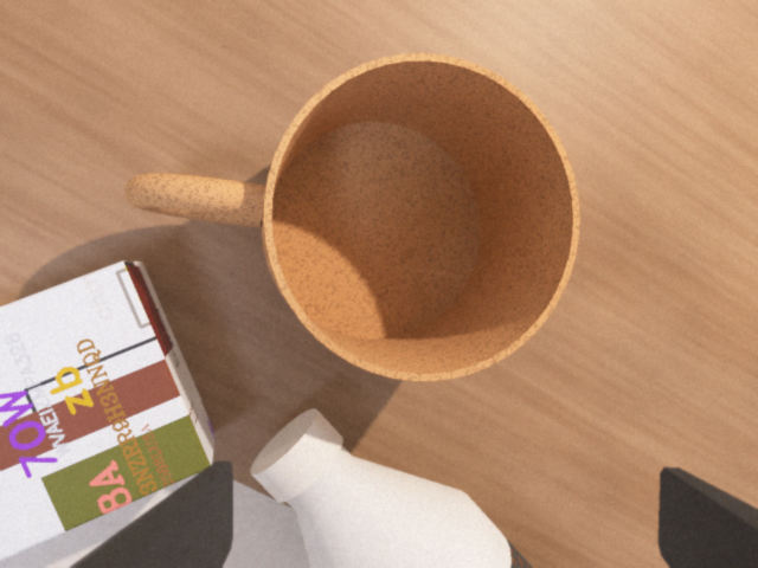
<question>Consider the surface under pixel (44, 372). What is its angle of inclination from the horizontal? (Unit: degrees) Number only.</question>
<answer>0</answer>
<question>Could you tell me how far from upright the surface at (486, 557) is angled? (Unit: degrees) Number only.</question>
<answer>44</answer>
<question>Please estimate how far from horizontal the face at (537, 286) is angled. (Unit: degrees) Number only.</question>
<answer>88</answer>
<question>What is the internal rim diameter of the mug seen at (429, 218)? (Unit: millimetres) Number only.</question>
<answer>89</answer>
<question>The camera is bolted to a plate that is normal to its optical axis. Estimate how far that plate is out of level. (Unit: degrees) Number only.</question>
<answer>12</answer>
